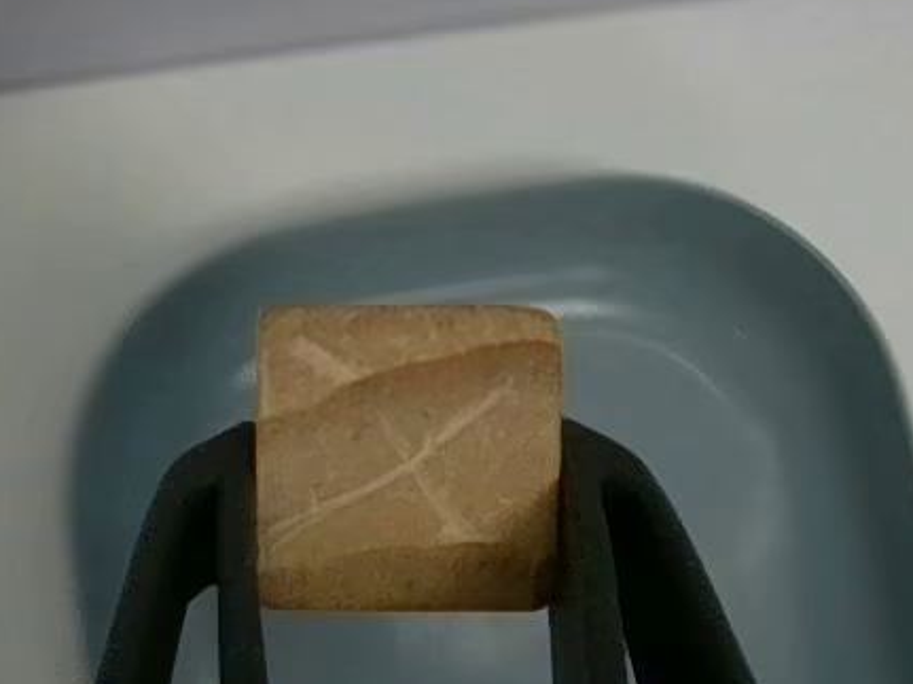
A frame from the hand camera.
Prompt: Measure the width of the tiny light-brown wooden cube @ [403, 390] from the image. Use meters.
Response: Around 0.024 meters.

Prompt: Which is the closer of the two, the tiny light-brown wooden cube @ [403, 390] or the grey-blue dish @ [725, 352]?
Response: The tiny light-brown wooden cube.

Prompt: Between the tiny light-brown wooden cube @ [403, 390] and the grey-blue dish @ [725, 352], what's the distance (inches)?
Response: Around 5.8 inches.

